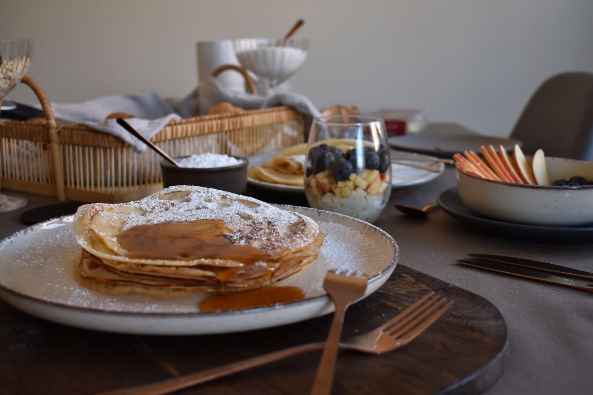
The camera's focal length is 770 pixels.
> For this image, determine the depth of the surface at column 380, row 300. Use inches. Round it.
About 28in.
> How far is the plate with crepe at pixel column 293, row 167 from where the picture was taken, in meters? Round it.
About 1.02m.
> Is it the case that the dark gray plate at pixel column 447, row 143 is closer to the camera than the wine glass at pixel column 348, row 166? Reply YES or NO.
NO.
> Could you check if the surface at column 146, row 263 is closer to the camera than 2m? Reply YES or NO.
YES.
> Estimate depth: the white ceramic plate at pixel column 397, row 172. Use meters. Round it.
About 1.08m.
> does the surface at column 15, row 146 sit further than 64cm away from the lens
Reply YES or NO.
YES.
